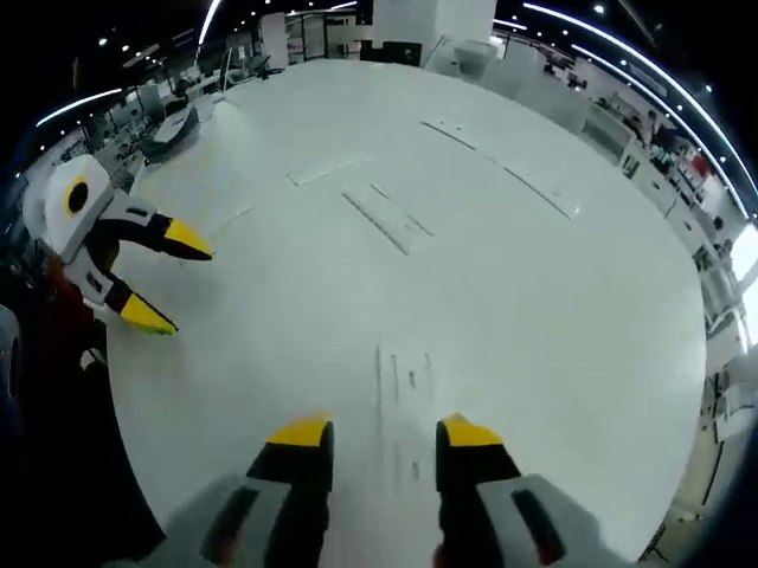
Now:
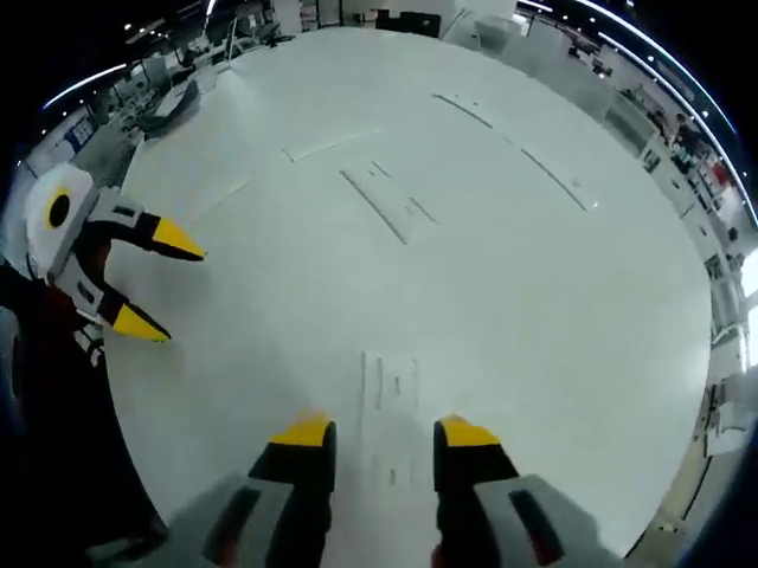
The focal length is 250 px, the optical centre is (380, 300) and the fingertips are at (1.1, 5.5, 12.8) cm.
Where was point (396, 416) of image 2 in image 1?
[413, 410]
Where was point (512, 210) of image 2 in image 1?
[499, 221]
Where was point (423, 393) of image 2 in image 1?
[437, 388]
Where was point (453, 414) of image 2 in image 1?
[455, 414]
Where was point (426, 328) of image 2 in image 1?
[433, 326]
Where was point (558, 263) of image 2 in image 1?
[547, 265]
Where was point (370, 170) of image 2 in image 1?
[369, 193]
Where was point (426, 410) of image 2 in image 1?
[441, 405]
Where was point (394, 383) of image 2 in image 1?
[409, 378]
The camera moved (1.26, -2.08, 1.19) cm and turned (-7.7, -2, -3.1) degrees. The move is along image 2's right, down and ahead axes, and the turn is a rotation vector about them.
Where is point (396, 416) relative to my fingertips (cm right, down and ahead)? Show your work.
Match in image 1: (413, 410)
Lens distortion: small
Without the rotation = (413, 410) rotated by (7.7, 2, 3.1) degrees = (415, 374)
Disparity in y = 374 - 416 = -42 px
Pixels from centre = 374 - 300 = 74 px
Depth = (focal length * move down - pixels from centre * move ahead) / disparity = (250 * (-2.08) - 74 * 1.19) / (-42) = (-520 - 88.06) / (-42) = -608.06 / (-42) = 14.5 cm
Right of the camera ≈ 1.0 cm
Down from the camera ≈ 7.3 cm
From the fingertips = (right, down, depth) - fingertips = (1.0, 7.3, 14.5) - (1.1, 5.5, 12.8) = (-0.1, 1.8, 1.7) cm
If I closed now, would that point be between the fingertips? no
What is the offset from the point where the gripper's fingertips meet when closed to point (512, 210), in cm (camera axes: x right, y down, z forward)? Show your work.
Match in image 1: (499, 221)
Lens distortion: too large to triangulate
Estimated depth ≈ 20.0 cm
Right of the camera ≈ 12.3 cm
Down from the camera ≈ -8.5 cm
From the fingertips = (right, down, depth) - fingertips = (12.3, -8.5, 20.0) - (1.1, 5.5, 12.8) = (11.2, -14.0, 7.2) cm
If I closed now, would that point be between the fingertips? no
